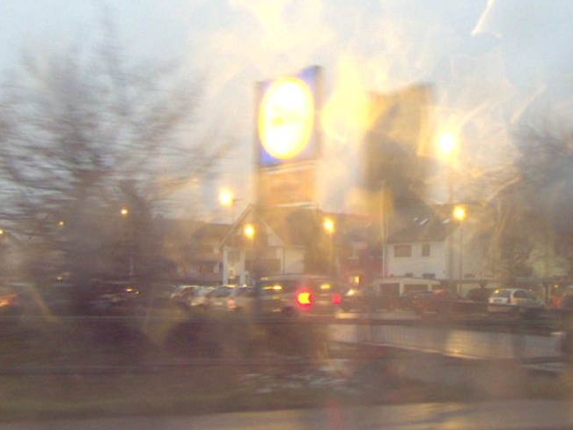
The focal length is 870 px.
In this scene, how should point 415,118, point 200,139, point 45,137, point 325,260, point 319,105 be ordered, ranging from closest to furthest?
point 415,118 → point 45,137 → point 200,139 → point 319,105 → point 325,260

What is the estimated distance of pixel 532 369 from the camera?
1548 centimetres

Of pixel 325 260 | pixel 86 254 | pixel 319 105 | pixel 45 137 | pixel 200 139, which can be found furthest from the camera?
pixel 325 260

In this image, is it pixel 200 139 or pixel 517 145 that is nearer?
pixel 200 139

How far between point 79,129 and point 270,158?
526 cm

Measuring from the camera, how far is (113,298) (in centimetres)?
1695

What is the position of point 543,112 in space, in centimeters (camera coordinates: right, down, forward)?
(817, -310, 2912)

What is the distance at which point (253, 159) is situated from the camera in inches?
820

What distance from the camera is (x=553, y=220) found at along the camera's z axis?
25120mm

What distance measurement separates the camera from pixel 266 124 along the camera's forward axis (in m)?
20.3

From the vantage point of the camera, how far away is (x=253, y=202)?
20630 millimetres

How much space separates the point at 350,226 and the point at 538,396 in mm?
7827

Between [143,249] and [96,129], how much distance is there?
8.47ft

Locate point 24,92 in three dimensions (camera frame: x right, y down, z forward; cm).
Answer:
(-515, -229, 1684)

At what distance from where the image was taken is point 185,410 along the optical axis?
9791 mm

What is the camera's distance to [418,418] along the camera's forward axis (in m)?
9.82

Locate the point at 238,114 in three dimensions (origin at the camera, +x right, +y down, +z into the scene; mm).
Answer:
(-951, -1819, 16755)

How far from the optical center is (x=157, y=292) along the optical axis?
58.3 ft

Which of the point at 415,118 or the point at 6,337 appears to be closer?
the point at 415,118

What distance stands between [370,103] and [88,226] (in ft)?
21.0

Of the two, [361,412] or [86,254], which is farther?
[86,254]

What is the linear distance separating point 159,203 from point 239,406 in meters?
6.49

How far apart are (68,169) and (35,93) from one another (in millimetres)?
1650
